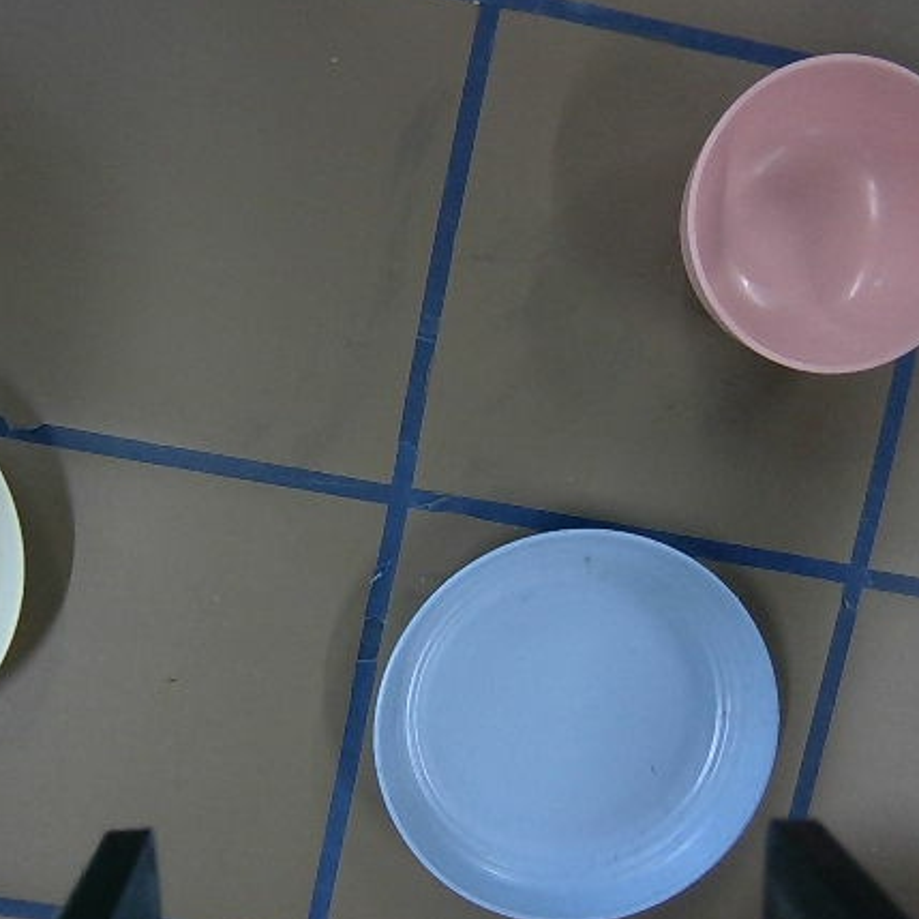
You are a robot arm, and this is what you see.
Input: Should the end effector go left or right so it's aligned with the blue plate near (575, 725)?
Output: The answer is right.
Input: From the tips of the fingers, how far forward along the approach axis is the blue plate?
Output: Approx. 34.1 cm.
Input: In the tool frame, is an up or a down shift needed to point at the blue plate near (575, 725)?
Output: Go down.
